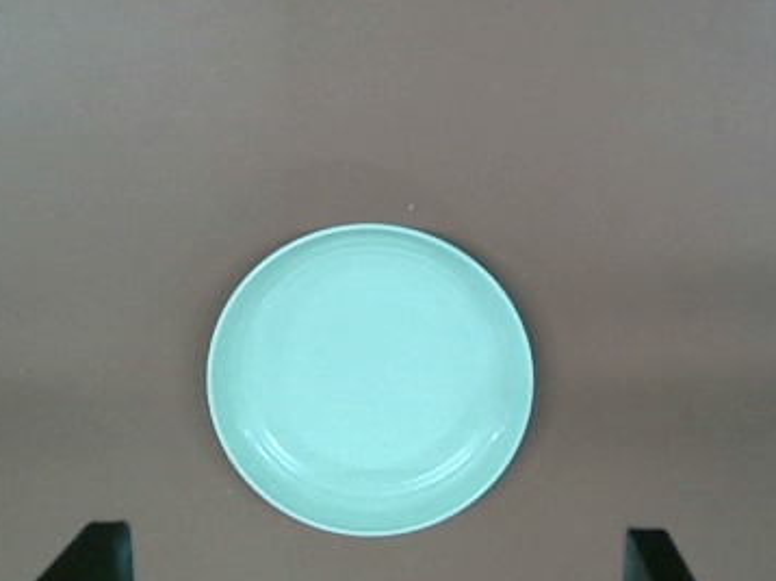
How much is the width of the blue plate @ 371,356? around 19.9cm
